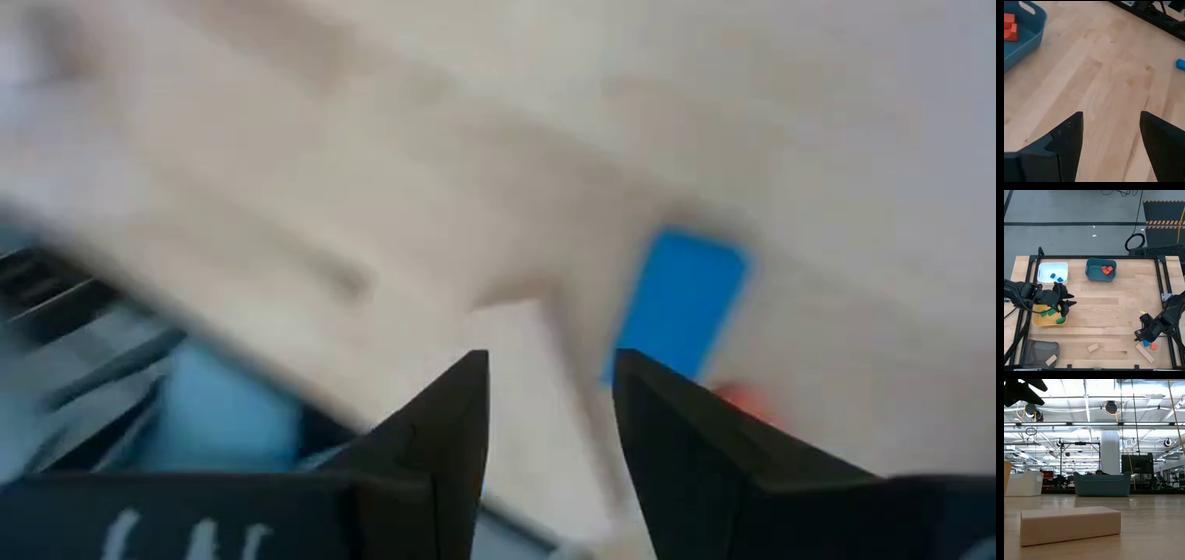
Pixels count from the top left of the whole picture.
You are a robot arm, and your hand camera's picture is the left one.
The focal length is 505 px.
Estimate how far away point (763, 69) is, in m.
0.135
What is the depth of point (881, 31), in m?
0.122
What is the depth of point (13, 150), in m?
0.274
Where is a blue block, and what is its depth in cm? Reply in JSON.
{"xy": [680, 303], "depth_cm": 15.8}
